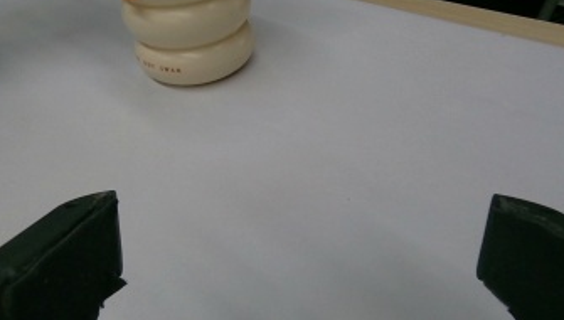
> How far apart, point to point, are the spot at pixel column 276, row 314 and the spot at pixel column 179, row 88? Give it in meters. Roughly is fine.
0.21 meters
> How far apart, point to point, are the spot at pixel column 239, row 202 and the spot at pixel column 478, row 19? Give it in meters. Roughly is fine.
0.35 meters
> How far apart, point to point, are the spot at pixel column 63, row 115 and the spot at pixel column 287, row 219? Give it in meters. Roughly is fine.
0.21 meters
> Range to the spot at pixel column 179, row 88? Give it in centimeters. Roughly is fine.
30 centimeters
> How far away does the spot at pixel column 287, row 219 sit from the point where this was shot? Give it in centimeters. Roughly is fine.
20 centimeters
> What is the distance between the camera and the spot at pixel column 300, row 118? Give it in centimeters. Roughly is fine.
27 centimeters
